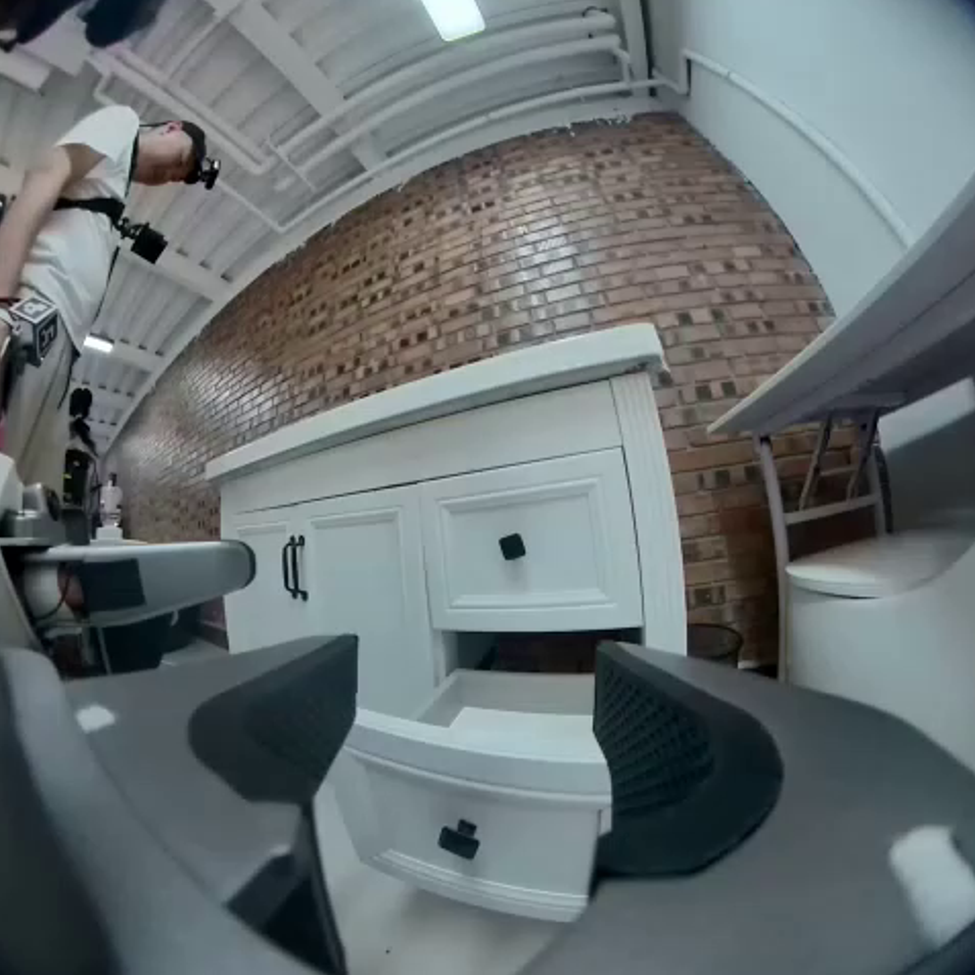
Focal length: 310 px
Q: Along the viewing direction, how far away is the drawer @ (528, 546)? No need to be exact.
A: 39 cm, roughly.
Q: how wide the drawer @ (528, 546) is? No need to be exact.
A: I'd put it at 28 cm.
